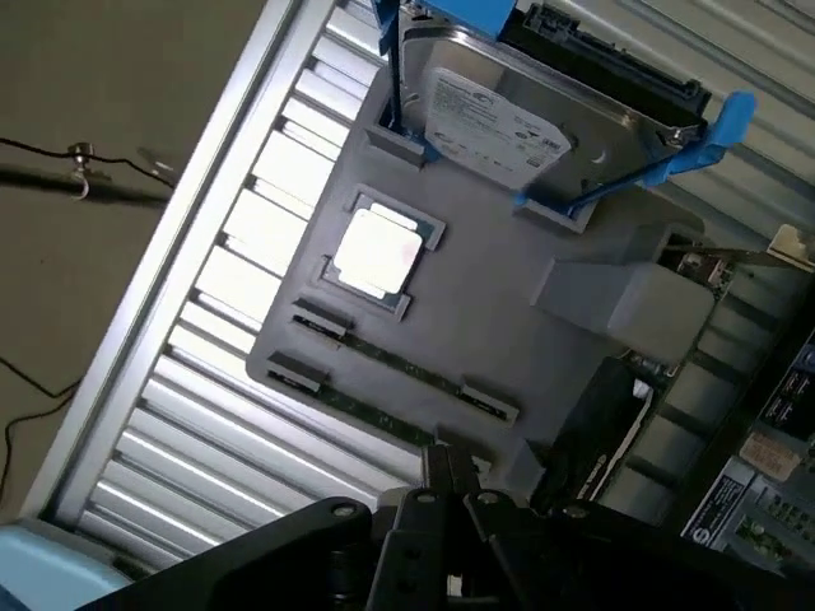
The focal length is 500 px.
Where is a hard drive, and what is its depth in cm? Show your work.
Position in the image: (548, 111)
Edge pixels: (400, 30), (652, 162)
Size in pixels = sqrt((652 - 400)^2 + (162 - 30)^2) = 284 px
True size: about 9.5 cm
Depth = focal length * true size / size in pixels = 500 * 9.5 / 284 = 16.7 cm
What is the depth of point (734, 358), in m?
0.315
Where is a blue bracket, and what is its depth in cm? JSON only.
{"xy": [729, 130], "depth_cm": 13.8}
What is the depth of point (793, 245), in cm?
18.0
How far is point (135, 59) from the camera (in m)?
1.140
